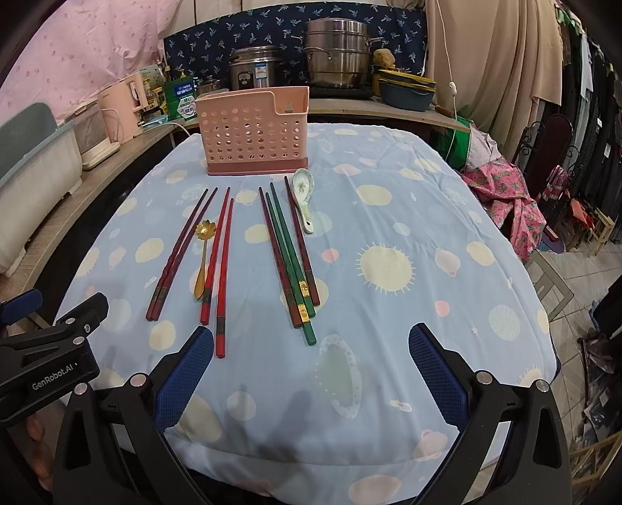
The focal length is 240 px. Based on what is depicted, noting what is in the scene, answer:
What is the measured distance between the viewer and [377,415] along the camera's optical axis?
155mm

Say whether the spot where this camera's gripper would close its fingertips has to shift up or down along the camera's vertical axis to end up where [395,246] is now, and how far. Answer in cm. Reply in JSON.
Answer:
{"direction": "up", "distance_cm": 5.4}

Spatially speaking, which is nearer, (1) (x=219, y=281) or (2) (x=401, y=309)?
(2) (x=401, y=309)

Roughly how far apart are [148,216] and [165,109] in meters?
0.893

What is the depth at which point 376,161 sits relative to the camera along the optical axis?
428mm

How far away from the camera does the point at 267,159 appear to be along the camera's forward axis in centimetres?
37.5

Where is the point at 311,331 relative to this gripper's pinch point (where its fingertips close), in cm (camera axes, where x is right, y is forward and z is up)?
(-0.2, 7.4, -2.4)

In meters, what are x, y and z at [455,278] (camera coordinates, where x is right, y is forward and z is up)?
(0.165, 0.243, -0.020)

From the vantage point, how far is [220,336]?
19.8 centimetres

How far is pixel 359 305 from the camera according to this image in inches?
8.83

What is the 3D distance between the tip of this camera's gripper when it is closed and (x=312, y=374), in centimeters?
7.6

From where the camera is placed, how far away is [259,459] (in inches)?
5.18

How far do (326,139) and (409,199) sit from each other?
0.908 feet

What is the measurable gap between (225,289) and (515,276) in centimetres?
36.4

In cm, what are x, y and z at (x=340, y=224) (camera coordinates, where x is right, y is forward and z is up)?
(3.5, 30.1, 4.7)

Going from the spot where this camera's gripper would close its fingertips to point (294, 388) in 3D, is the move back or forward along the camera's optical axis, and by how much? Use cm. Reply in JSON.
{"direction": "forward", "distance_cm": 4.4}

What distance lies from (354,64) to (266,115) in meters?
0.715

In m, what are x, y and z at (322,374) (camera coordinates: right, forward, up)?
(0.008, 0.181, -0.092)

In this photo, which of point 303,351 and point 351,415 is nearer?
point 351,415

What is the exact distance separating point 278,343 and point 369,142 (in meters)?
0.495

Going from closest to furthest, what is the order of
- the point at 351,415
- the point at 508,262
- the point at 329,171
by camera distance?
1. the point at 351,415
2. the point at 508,262
3. the point at 329,171

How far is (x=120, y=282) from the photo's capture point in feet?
0.780

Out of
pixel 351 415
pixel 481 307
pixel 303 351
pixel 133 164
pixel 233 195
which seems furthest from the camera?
pixel 133 164

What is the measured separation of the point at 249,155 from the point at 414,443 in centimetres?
43.8

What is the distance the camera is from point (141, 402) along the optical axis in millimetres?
52

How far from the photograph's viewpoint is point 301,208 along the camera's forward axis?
309mm

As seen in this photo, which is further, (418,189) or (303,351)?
(418,189)
